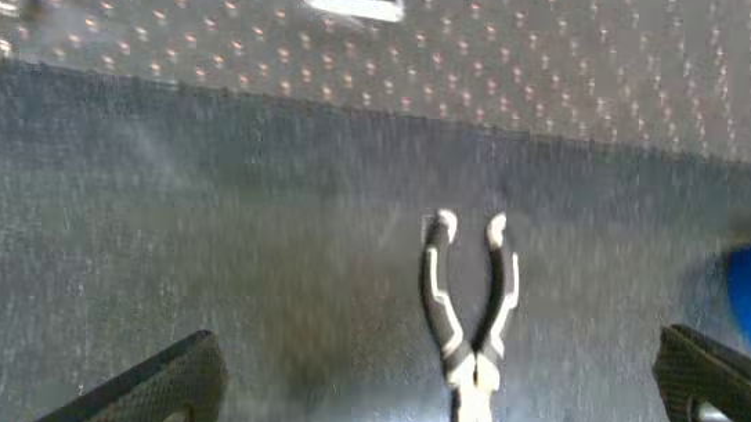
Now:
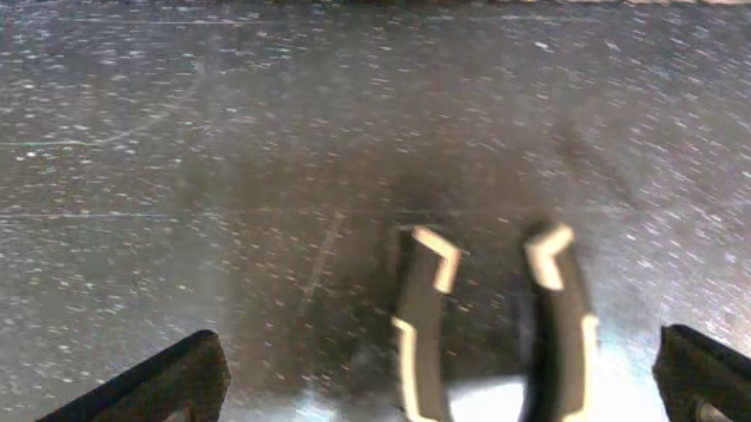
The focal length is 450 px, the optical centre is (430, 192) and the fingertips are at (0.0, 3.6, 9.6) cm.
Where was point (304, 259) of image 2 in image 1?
[381, 225]
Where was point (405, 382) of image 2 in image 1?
[431, 275]
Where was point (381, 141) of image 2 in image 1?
[418, 178]
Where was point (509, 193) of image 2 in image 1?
[478, 206]
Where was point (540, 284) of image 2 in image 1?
[493, 244]
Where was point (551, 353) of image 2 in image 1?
[498, 277]
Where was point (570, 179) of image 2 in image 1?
[505, 203]
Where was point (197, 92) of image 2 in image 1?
[336, 145]
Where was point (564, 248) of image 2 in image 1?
[504, 227]
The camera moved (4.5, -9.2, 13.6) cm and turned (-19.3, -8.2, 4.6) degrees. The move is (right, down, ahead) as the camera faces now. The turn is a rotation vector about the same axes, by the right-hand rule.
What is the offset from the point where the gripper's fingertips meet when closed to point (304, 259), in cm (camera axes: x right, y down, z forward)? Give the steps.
In image 1: (381, 225)
Lens distortion: small
Corrected for the turn = (381, 225) rotated by (19.3, 8.2, -4.6) degrees = (442, 72)
Disparity in y = 72 - 259 = -187 px
Pixels from centre = 72 - 192 = -120 px
Depth = (focal length * move down - pixels from centre * move ahead) / disparity = (450 * (-9.2) - (-120) * 13.6) / (-187) = (-4140 - (-1632)) / (-187) = -2508 / (-187) = 13.4 cm
Right of the camera = (x - centre x) * depth / focal length = (304 - 430) * 13.4 / 450 = -3.8 cm
Down from the camera = (y - centre y) * depth / focal length = (259 - 192) * 13.4 / 450 = 2.0 cm
From the fingertips = (right, down, depth) - fingertips = (-3.8, 2.0, 13.4) - (0.0, 3.6, 9.6) = (-3.8, -1.6, 3.8) cm
Is that point where the fingertips would close? no
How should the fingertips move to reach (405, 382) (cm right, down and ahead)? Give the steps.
In image 1: (431, 275)
Lens distortion: small
Corrected for the turn = (431, 275) rotated by (19.3, 8.2, -4.6) degrees = (497, 119)
Disparity in y = 119 - 382 = -263 px
Pixels from centre = 119 - 192 = -73 px
Depth = (focal length * move down - pixels from centre * move ahead) / disparity = (450 * (-9.2) - (-73) * 13.6) / (-263) = (-4140 - (-992.8)) / (-263) = -3147.2 / (-263) = 12.0 cm
Right of the camera = (x - centre x) * depth / focal length = (405 - 430) * 12.0 / 450 = -0.7 cm
Down from the camera = (y - centre y) * depth / focal length = (382 - 192) * 12.0 / 450 = 5.1 cm
From the fingertips = (right, down, depth) - fingertips = (-0.7, 5.1, 12.0) - (0.0, 3.6, 9.6) = (-0.7, 1.5, 2.4) cm
Is that point where the fingertips would close? no
